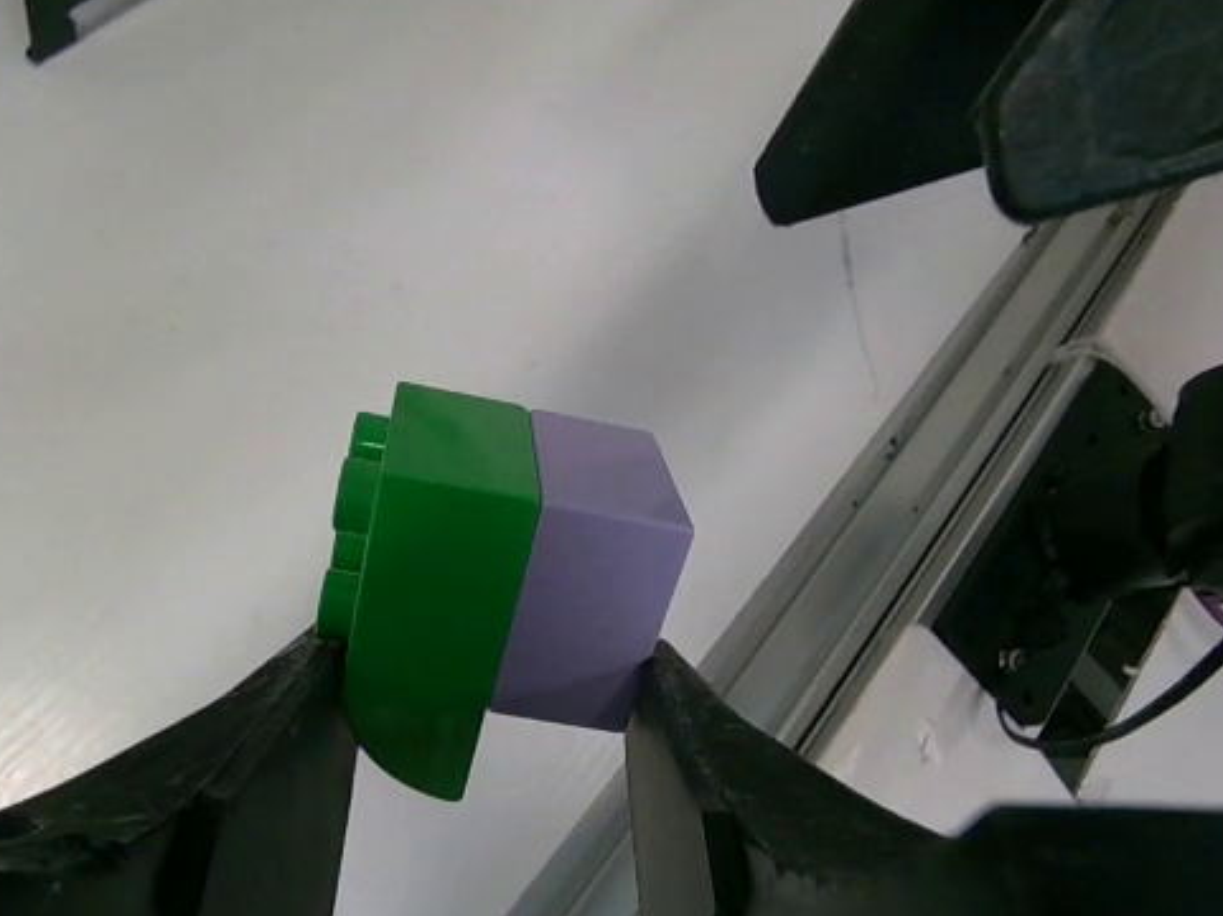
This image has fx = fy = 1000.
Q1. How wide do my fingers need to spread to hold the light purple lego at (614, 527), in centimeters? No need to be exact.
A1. 2 centimeters

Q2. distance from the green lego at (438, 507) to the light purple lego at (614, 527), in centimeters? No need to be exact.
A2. 2 centimeters

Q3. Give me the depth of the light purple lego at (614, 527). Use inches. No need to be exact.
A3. 5 inches

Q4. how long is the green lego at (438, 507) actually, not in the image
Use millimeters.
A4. 52 millimeters

